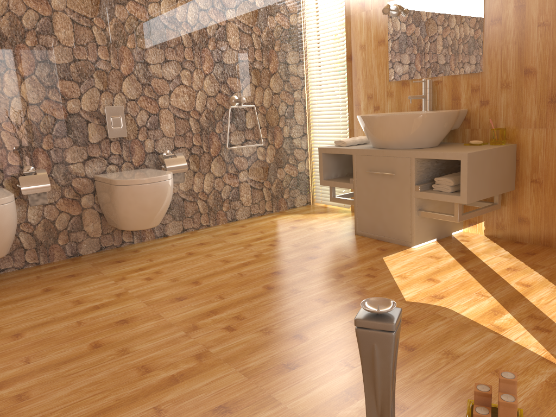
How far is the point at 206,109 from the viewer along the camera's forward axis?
11.5 feet

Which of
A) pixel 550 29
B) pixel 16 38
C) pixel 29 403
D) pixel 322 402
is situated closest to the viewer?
pixel 322 402

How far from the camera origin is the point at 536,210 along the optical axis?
2721 millimetres

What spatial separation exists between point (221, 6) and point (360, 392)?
292cm

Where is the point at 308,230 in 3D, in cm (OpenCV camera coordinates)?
(22, 15, 339)

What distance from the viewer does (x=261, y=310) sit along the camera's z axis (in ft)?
6.88

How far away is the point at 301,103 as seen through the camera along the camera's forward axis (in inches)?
158

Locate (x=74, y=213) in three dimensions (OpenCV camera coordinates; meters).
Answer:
(-1.28, 0.03, 3.03)

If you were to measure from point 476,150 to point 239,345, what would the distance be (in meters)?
1.62

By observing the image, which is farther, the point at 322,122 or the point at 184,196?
the point at 322,122

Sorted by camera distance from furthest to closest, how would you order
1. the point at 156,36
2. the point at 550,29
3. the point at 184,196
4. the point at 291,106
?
the point at 291,106
the point at 184,196
the point at 156,36
the point at 550,29

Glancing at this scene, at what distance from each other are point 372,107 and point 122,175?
183cm

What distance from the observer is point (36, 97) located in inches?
111

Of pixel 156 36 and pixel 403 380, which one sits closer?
pixel 403 380

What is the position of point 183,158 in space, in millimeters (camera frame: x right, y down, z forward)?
(-645, -340, 3297)

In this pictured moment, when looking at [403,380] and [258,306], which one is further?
[258,306]

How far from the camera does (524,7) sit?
258 cm

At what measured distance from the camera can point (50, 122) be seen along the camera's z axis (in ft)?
9.46

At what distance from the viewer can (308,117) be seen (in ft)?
13.4

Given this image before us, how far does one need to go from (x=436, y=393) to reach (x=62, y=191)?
8.07ft

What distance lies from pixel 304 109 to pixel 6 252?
97.6 inches

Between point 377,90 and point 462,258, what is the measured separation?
4.74 feet

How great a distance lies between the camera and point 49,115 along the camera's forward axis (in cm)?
287
